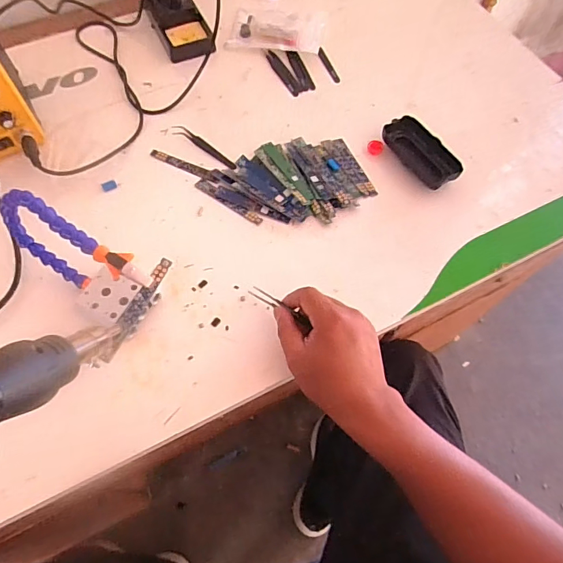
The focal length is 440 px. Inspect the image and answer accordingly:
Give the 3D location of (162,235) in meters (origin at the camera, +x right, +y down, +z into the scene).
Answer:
(-0.141, -0.054, 0.518)

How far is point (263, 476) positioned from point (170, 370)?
2.244ft

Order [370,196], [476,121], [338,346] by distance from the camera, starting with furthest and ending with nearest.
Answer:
[476,121], [370,196], [338,346]

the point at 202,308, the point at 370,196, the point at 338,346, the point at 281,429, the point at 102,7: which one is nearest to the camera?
the point at 338,346

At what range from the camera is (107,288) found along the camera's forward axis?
46.6cm

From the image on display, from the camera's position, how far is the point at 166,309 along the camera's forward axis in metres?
0.475

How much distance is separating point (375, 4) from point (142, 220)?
1.779ft

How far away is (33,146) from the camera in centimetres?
53.2

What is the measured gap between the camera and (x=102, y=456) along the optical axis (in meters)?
0.412

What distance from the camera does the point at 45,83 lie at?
623 millimetres

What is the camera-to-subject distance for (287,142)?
565 millimetres

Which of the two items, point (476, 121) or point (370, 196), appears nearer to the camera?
point (370, 196)

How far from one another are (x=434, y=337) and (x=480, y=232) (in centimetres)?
65.2

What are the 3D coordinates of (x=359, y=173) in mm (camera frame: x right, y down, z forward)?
(99, -138, 559)

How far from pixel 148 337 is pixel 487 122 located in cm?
53.3

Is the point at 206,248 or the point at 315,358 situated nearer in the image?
the point at 315,358

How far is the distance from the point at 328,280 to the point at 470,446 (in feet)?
2.575

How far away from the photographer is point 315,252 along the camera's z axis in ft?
1.684

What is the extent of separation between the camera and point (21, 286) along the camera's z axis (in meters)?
0.484

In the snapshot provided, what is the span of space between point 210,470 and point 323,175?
2.508ft

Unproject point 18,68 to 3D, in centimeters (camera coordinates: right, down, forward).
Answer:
(-37.2, -30.1, 61.7)

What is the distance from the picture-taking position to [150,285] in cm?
38.4

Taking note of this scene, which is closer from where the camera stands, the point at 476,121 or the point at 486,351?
the point at 476,121
